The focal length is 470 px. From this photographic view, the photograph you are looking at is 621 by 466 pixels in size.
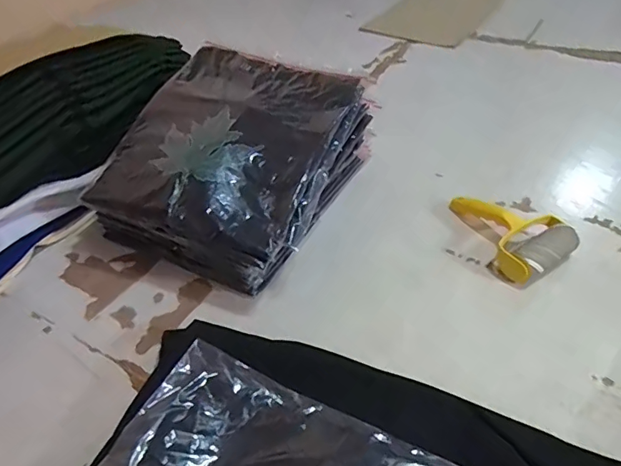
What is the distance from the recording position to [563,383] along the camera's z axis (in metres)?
0.524

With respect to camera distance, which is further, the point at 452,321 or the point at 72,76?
the point at 72,76

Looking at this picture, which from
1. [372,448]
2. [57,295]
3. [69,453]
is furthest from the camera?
[57,295]

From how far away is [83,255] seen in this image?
706mm

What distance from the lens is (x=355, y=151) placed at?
78.8 cm

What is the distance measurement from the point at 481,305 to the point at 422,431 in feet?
0.602

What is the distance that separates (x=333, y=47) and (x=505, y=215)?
2.471 ft

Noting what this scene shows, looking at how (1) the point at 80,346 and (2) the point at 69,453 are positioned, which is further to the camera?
(1) the point at 80,346

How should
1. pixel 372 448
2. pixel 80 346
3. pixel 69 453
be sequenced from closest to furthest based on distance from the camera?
pixel 372 448, pixel 69 453, pixel 80 346

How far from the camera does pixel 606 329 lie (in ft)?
1.849

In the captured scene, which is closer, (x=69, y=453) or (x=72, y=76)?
(x=69, y=453)

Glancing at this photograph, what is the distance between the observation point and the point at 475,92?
1.112 meters

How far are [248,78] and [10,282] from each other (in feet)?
1.503

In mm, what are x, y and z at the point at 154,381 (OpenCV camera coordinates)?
(-162, 155, 494)

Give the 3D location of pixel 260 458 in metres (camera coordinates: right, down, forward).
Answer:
(-0.046, 0.210, 0.440)

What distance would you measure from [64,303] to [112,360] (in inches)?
5.12

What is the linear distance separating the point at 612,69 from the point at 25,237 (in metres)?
1.246

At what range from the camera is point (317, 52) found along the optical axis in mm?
1208

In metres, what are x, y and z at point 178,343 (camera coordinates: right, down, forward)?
(-0.147, 0.124, 0.529)

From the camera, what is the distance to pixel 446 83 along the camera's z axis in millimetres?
1133

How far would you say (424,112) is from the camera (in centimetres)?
110.7

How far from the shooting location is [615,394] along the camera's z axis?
515mm

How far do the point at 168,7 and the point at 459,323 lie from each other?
0.989 m
